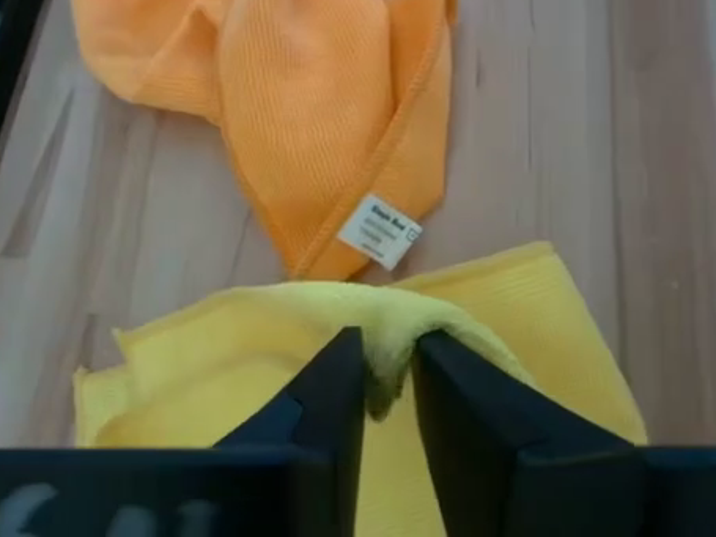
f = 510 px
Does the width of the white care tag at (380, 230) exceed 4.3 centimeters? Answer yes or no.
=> No.
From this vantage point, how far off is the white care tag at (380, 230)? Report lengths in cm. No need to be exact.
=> Around 19 centimeters.
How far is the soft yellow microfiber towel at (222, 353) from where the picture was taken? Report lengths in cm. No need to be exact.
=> Around 20 centimeters.
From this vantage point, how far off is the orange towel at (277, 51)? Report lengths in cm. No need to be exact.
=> Around 21 centimeters.
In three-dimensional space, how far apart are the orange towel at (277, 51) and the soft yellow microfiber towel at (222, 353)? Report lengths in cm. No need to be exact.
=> Around 13 centimeters.
